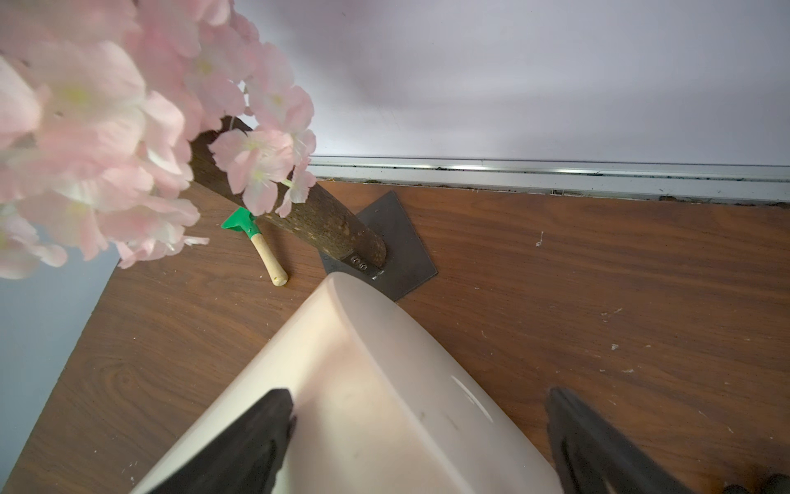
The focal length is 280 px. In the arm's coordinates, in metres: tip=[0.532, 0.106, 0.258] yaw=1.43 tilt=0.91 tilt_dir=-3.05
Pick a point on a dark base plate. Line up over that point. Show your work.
Dark base plate: pixel (410, 268)
Spot straight below the gripper: (407, 406)
Gap right in the picture ≈ -0.065 m
Gap up in the picture ≈ 0.134 m
Picture right, in the arm's axes = (cos(yaw), sin(yaw)) = (cos(1.43), sin(1.43)) = (0.140, 0.990)
Picture up, in the arm's axes = (-sin(yaw), cos(yaw)) = (-0.990, 0.140)
Move = gap right × picture right + gap up × picture up = -0.065 × (0.140, 0.990) + 0.134 × (-0.990, 0.140) = (-0.142, -0.046) m
Target = tip + move = (0.532, 0.106) + (-0.142, -0.046) = (0.390, 0.060) m
Distance to move = √((-0.142)² + (-0.046)²) = 0.149 m
Lined up to begin with (within 0.02 m)? 0.149 ≥ 0.02, so no
